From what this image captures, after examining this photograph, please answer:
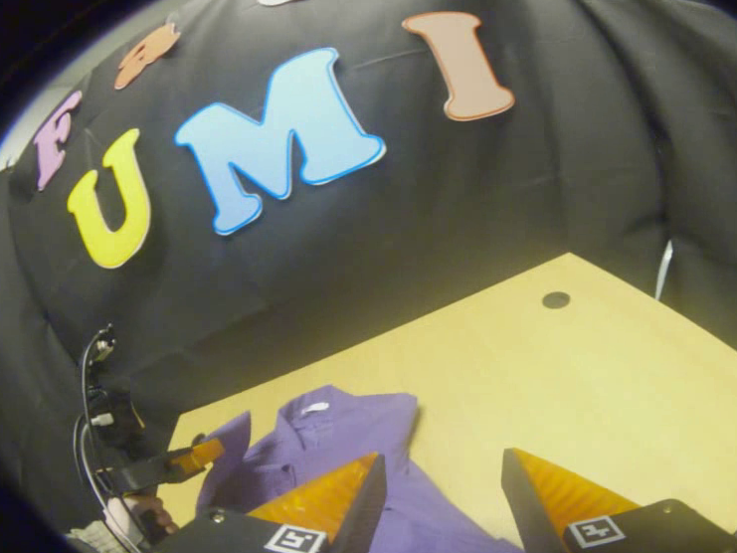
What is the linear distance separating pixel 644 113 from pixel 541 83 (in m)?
0.25

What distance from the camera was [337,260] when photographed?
0.64m

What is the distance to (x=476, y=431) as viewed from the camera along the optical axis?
367mm

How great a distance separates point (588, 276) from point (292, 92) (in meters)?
0.75

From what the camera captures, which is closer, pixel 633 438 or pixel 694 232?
pixel 633 438

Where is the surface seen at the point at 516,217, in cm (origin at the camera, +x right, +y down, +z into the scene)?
(31.8, -15.6, 63.8)

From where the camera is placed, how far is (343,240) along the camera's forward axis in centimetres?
62.6

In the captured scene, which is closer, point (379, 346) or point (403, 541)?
point (403, 541)

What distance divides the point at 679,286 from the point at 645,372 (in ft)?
1.46

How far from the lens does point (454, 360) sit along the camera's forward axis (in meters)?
0.53

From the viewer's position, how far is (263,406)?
2.089 feet

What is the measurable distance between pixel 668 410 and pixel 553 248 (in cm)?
52.4

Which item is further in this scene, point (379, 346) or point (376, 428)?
point (379, 346)

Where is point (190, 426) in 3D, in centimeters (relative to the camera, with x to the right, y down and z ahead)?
(-51.5, 42.6, 68.5)

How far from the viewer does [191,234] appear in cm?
59.9

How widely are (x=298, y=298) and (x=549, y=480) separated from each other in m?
0.62

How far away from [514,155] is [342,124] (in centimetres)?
35.9

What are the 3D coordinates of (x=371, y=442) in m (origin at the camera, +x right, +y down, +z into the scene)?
(-0.006, 0.262, 0.396)

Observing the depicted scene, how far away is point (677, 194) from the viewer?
1.424 ft

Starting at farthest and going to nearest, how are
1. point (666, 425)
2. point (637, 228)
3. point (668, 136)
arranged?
point (637, 228)
point (668, 136)
point (666, 425)

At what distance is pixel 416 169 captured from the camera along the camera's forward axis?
584 millimetres

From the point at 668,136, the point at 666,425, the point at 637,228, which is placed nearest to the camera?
the point at 666,425

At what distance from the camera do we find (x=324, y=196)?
0.59 m
